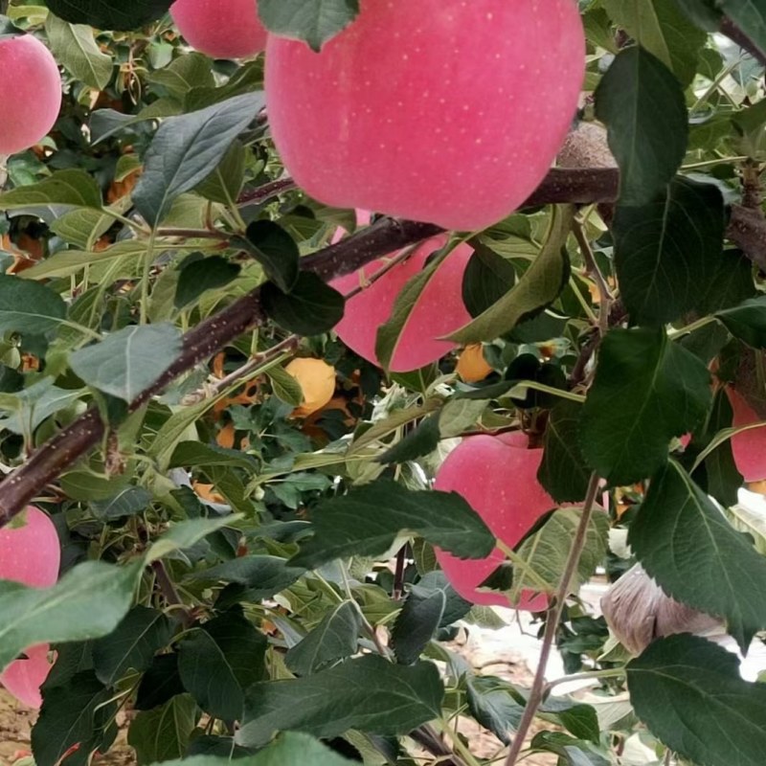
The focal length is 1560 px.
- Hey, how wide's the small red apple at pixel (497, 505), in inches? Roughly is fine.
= 4
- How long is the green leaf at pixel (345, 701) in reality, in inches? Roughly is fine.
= 3
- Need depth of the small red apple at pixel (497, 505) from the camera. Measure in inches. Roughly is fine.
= 33
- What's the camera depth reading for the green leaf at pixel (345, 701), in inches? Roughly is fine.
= 27
